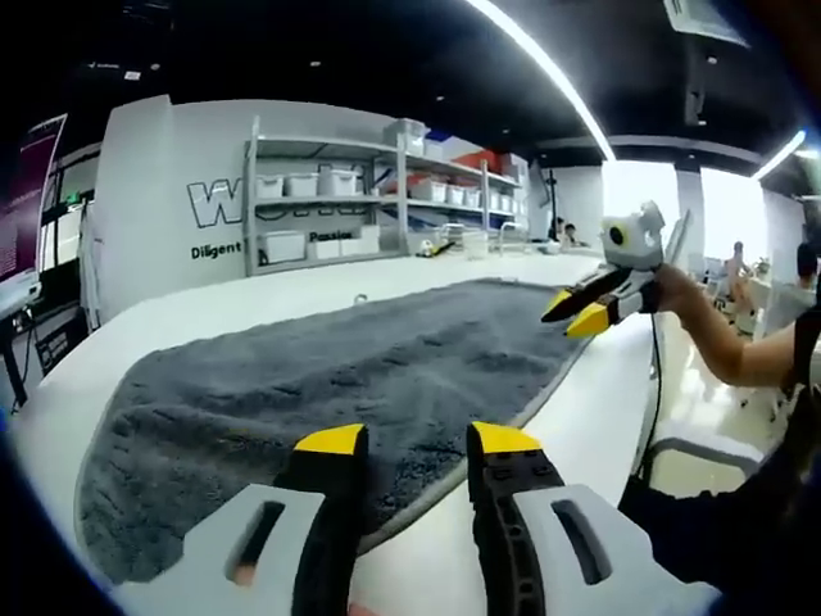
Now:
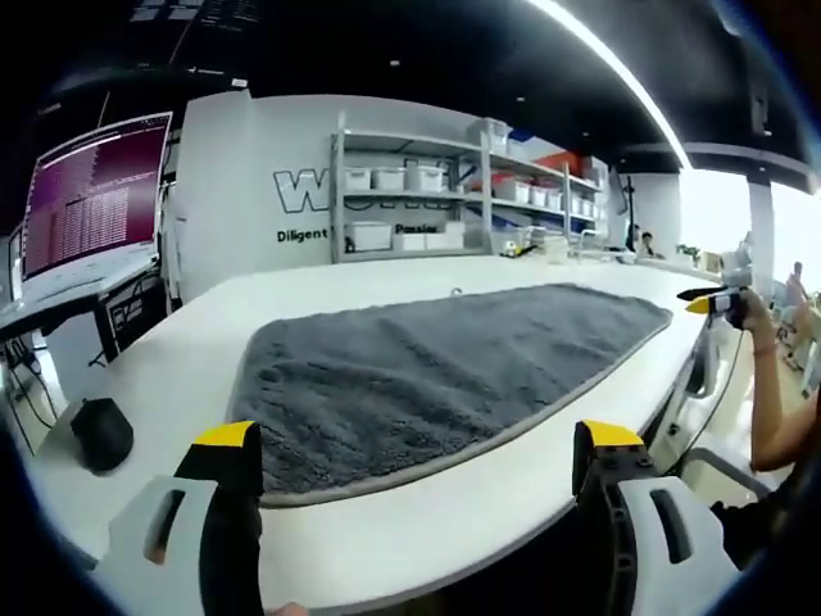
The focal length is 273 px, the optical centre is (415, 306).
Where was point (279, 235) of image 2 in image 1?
[193, 252]
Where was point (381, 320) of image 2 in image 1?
[258, 344]
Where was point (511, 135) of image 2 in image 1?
[428, 135]
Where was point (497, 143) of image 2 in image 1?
[413, 143]
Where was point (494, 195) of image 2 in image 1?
[410, 196]
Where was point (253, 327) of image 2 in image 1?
[132, 361]
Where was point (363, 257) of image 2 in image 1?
[276, 269]
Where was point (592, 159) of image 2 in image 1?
[510, 156]
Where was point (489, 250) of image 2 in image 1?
[405, 252]
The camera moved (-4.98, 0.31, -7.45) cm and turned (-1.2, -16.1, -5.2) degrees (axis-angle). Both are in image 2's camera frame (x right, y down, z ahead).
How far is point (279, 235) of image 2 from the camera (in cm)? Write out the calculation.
Same point in image 1: (193, 252)
Lens distortion: too large to triangulate
Depth by eye ≈ 245.0 cm
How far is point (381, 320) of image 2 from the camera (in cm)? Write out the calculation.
Same point in image 1: (258, 344)
Lens distortion: too large to triangulate
Depth by eye ≈ 38.6 cm
